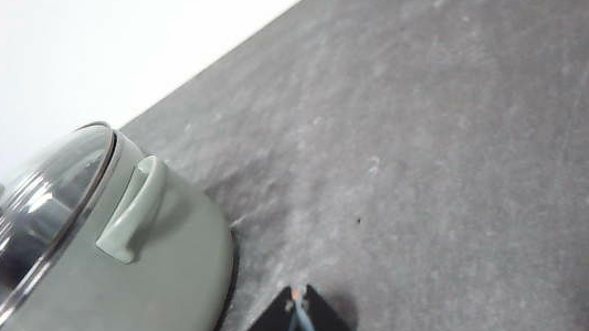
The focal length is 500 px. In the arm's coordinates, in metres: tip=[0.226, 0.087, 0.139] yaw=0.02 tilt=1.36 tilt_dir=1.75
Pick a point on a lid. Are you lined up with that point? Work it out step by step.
Lid: pixel (0, 236)
Going straight down, the gripper lands: below the image
Error right in the image ≈ -0.266 m
Error up in the image ≈ 0.196 m
Image right, in the arm's axes = (cos(yaw), sin(yaw)) = (cos(0.02), sin(0.02)) = (1.000, 0.020)
Image up, in the arm's axes = (-sin(yaw), cos(yaw)) = (-0.020, 1.000)
Move = error right × image right + error up × image up = -0.266 × (1.000, 0.020) + 0.196 × (-0.020, 1.000) = (-0.270, 0.191) m
New position = tip + move = (0.226, 0.087) + (-0.270, 0.191) = (-0.044, 0.278) m
Length of the move = √((-0.270)² + 0.191²) = 0.331 m
Lined up (within 0.02 m)? 0.331 ≥ 0.02, so no
